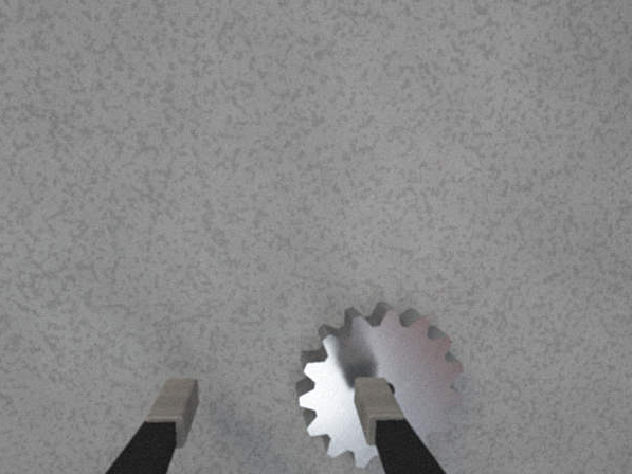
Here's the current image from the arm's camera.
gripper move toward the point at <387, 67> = Right 1 in, then up 4 in, then forward 1 in
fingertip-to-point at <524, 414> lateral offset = Right 4 in
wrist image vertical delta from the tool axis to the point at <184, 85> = Up 3 in
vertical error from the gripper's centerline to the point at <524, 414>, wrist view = Down 1 in
